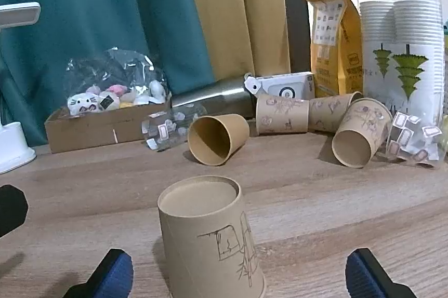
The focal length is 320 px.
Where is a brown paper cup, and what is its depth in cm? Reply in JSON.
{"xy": [216, 280], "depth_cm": 19.0}
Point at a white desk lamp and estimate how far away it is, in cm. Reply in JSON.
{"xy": [8, 151], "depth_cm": 52.4}
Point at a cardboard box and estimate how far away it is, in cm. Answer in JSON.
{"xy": [92, 130], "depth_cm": 56.8}
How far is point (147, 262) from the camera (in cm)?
26.6
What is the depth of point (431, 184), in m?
0.32
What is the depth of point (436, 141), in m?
0.33
